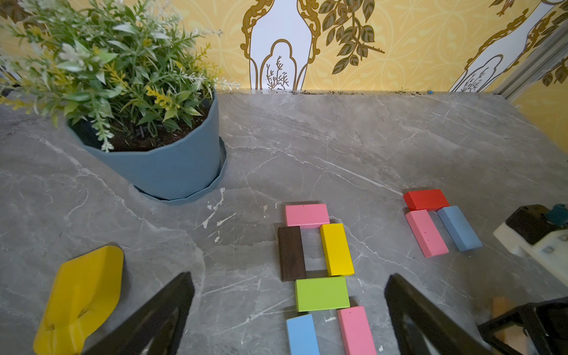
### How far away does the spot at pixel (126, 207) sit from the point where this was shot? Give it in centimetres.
26.7

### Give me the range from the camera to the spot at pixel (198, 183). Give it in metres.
0.259

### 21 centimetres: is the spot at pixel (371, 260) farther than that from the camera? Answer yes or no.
Yes.

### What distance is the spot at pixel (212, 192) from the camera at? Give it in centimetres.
29.3

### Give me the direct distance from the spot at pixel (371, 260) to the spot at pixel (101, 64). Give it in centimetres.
33.0

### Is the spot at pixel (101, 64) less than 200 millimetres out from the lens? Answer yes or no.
Yes.

